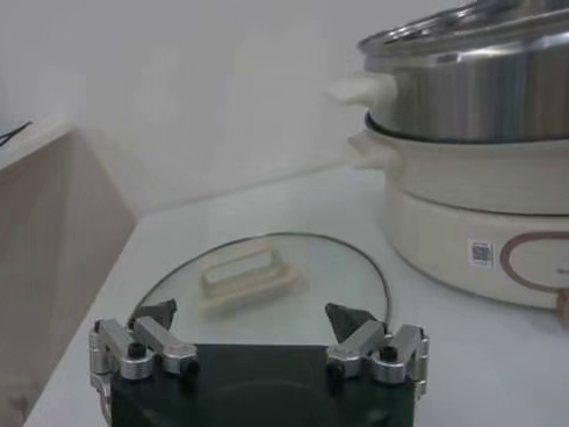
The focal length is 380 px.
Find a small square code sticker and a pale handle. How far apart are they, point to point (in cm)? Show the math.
Small square code sticker: pixel (480, 248), depth ~ 30.3 cm
Pale handle: pixel (366, 89), depth ~ 31.2 cm
Gap across the image ~ 15.7 cm
Depth gap = 31.2 - 30.3 = 0.9 cm
Straight-line distance = sqrt(gap across the image**2 + depth gap**2) = sqrt(15.7**2 + 0.9**2) = 15.7 cm
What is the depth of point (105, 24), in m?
0.61
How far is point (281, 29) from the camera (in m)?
0.60
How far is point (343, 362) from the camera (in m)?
0.15
